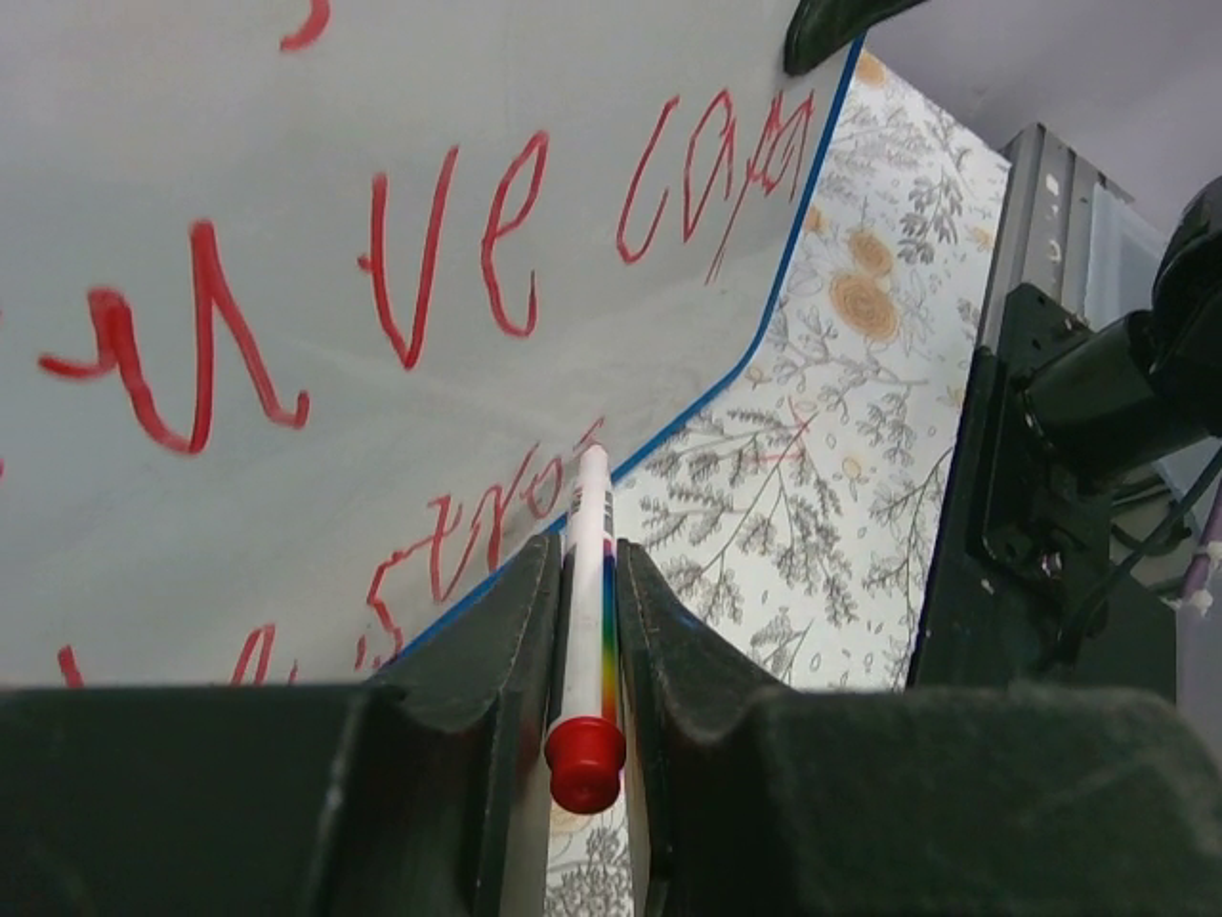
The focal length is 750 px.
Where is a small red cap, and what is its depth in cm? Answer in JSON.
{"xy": [583, 749], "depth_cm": 9.1}
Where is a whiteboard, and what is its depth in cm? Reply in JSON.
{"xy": [346, 262], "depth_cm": 11.3}
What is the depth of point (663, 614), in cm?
10.1
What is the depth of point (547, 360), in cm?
17.3
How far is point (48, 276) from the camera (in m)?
0.081
